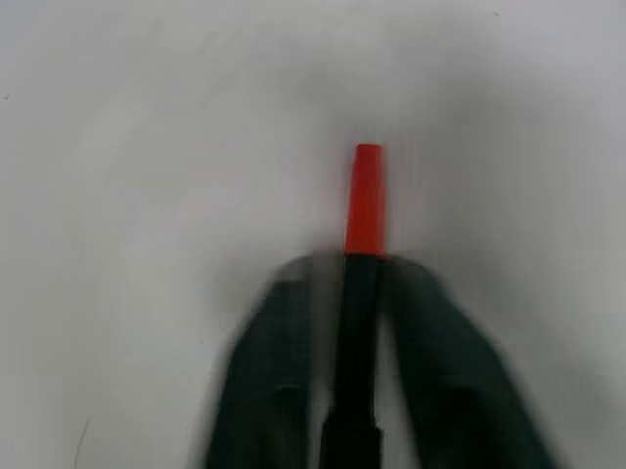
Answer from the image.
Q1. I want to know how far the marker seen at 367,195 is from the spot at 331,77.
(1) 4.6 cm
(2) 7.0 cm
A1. 1

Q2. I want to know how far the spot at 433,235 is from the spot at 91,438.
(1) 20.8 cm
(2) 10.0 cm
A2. 2

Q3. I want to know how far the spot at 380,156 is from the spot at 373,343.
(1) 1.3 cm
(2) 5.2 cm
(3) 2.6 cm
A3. 2

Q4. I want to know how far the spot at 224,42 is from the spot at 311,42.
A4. 3.0 cm

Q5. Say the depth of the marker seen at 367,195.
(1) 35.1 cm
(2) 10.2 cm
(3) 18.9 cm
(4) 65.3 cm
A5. 2

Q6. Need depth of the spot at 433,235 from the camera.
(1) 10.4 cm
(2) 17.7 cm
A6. 1

